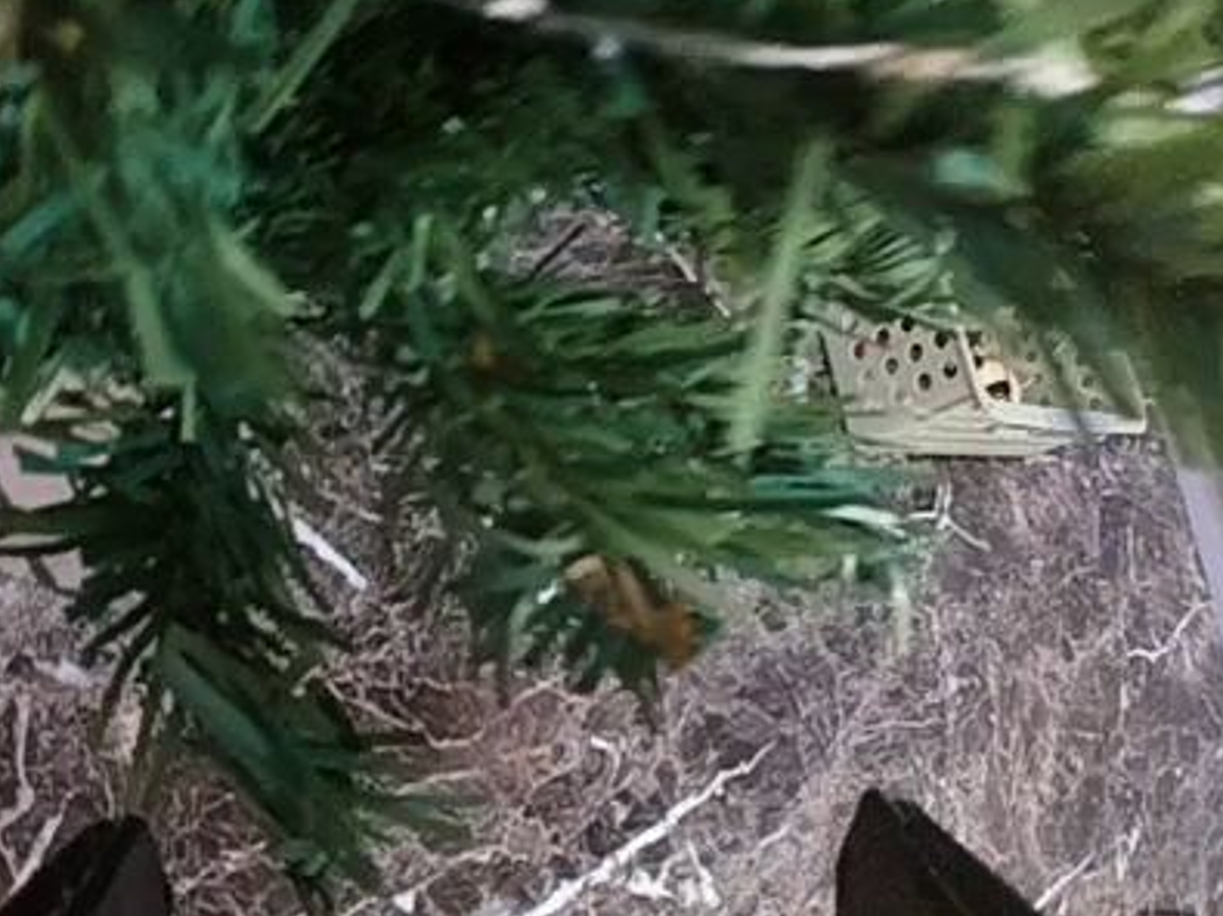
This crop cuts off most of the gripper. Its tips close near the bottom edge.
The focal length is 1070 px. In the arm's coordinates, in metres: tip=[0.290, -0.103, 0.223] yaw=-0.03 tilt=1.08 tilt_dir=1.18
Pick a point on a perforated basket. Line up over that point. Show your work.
Perforated basket: at (930, 391)
Where the gripper would land: (68, 862)
Error right in the image ≈ 0.350 m
Error up in the image ≈ 0.211 m
Image right, in the arm's axes = (cos(yaw), sin(yaw)) = (cos(-0.03), sin(-0.03)) = (1.000, -0.030)
Image up, in the arm's axes = (-sin(yaw), cos(yaw)) = (0.030, 1.000)
Move = error right × image right + error up × image up = 0.350 × (1.000, -0.030) + 0.211 × (0.030, 1.000) = (0.356, 0.200) m
Goal = tip + move = (0.290, -0.103) + (0.356, 0.200) = (0.646, 0.097) m
Length of the move = √(0.356² + 0.200²) = 0.408 m
Already lined up (within 0.02 m)? 0.408 ≥ 0.02, so no
